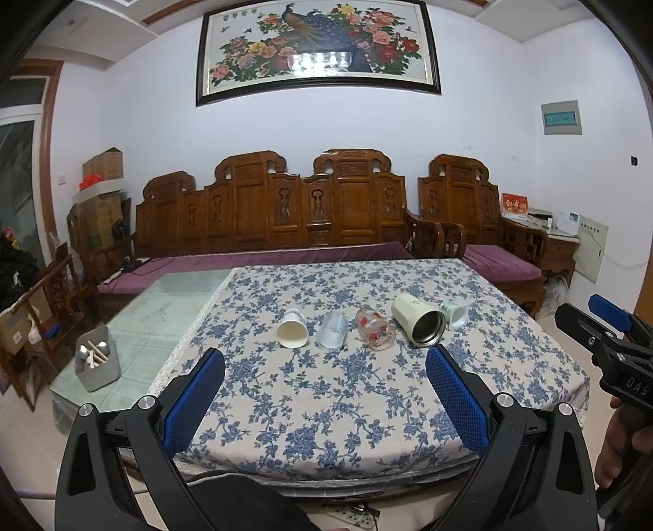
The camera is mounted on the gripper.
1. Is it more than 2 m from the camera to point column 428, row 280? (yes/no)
no
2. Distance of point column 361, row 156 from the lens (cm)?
155 cm
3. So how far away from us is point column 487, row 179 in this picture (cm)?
154 cm
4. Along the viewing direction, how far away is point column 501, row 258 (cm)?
128 cm
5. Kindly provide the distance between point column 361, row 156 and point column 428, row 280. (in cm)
110 cm
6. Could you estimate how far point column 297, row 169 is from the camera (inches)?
63 in
